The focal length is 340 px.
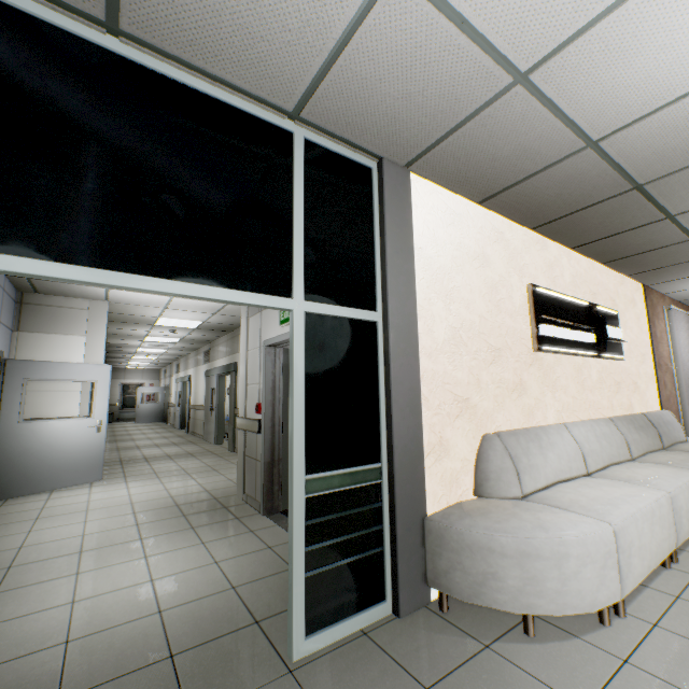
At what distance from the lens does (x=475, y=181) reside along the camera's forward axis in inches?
120

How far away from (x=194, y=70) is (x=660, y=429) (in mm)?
6730

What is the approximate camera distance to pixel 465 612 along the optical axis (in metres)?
2.30

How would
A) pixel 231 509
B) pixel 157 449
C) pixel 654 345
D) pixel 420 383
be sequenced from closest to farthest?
pixel 420 383 → pixel 231 509 → pixel 654 345 → pixel 157 449

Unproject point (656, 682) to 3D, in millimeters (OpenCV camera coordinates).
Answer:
(1561, 1691, 1726)

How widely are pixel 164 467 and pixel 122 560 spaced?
14.7 feet

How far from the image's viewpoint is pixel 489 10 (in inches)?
66.0

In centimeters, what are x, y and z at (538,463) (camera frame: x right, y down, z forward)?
(166, 102, 295)

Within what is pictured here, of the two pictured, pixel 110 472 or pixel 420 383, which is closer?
pixel 420 383

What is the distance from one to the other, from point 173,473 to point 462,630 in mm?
6109

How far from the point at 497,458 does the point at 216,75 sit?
325 cm

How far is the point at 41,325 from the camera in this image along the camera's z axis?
603 centimetres

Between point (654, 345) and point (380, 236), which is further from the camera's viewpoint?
point (654, 345)

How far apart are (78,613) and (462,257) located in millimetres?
4021

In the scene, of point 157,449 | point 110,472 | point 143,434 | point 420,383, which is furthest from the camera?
point 143,434

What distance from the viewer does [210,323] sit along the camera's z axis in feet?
28.7

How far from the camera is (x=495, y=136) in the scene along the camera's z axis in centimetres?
251

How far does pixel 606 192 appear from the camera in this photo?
3242 millimetres

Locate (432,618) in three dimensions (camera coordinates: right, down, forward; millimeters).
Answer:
(571, 1782, 2240)

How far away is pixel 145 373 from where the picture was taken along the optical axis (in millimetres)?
22484

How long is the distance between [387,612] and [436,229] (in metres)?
2.92

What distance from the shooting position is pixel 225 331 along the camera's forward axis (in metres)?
9.85

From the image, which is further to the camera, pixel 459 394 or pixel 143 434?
pixel 143 434
